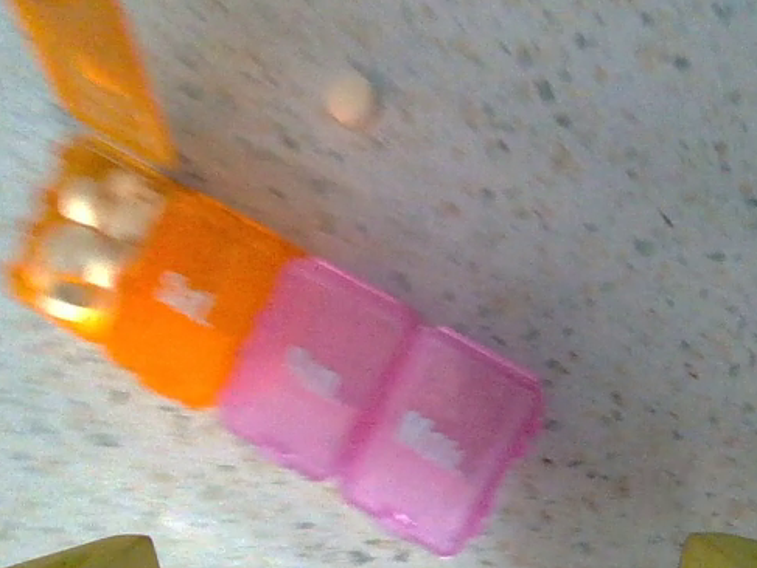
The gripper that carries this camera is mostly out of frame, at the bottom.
Query: To have my jaws aim straight at the orange lid @ (80, 53), which way in my camera view: up or down?
Result: Up.
Query: How far forward of the tool tip is the orange lid @ (80, 53), along the tool axis?
Result: 44mm.
Query: Where does the orange lid @ (80, 53) sit laterally compared with the fingertips?
Result: 57mm left.
